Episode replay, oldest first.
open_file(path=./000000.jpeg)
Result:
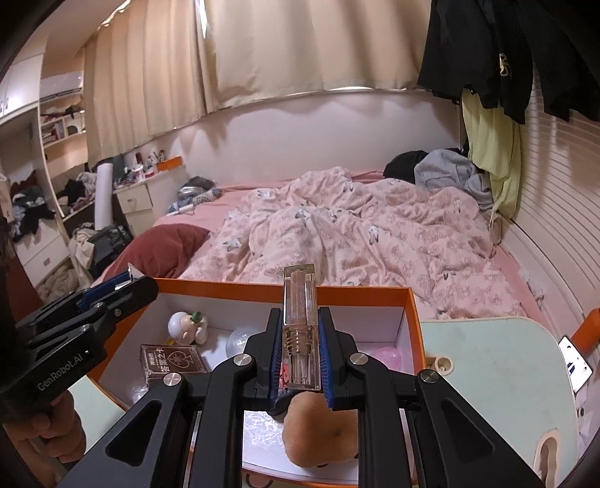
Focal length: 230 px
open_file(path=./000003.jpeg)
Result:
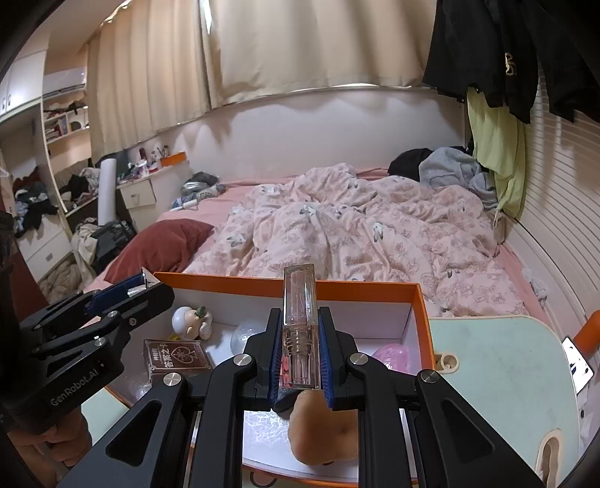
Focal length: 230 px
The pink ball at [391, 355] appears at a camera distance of 153 mm.
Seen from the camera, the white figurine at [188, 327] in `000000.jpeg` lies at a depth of 194 mm.
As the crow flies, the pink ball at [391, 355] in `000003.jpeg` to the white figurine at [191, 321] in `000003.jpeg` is 175 mm.
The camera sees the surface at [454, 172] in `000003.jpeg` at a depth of 828 mm.
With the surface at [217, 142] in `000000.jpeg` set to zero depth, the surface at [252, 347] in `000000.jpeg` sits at -1265 mm.
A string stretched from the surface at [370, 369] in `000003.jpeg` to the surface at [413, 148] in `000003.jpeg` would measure 1363 mm.
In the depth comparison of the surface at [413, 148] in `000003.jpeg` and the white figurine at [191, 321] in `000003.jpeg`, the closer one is the white figurine at [191, 321] in `000003.jpeg`.
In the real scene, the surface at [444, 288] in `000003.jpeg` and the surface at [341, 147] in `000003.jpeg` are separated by 1030 mm, point to point.
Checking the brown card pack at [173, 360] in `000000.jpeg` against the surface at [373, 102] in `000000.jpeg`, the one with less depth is the brown card pack at [173, 360] in `000000.jpeg`.
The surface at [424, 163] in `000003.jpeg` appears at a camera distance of 935 mm.
